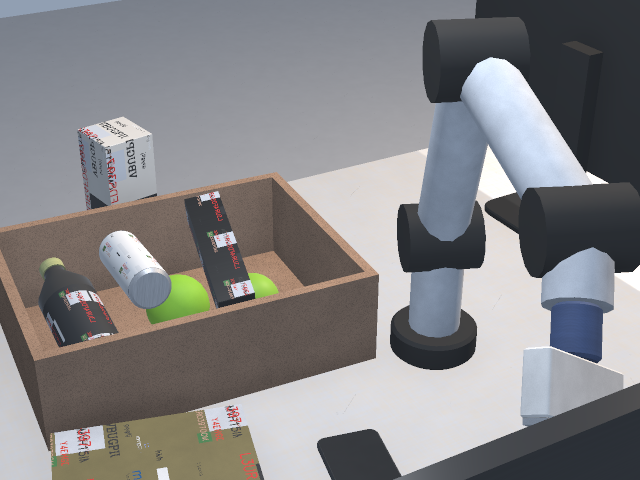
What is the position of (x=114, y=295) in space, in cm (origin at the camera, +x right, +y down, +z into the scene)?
(-27.3, 7.4, 140.7)

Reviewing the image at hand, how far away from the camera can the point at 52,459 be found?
1086mm

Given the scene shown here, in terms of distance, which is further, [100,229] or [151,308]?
[100,229]

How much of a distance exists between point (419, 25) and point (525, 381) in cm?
464.5

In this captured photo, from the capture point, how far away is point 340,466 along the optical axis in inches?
43.72

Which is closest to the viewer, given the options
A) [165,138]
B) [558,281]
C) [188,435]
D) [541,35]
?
[558,281]

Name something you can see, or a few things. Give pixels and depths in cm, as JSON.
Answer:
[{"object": "box", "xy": [218, 250], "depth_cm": 128.8}]

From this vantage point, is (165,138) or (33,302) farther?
(165,138)

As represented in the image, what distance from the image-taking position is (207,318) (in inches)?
45.41

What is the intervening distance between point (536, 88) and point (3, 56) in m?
3.85

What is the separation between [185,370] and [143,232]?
0.29m

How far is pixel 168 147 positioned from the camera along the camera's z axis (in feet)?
13.28

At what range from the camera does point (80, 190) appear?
3730mm

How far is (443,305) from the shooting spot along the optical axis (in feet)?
4.09

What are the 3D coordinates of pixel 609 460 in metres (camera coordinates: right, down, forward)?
(0.187, 0.142, 0.682)

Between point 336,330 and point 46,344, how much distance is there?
0.36 metres

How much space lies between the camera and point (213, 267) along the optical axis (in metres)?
1.27

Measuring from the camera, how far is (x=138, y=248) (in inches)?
50.87
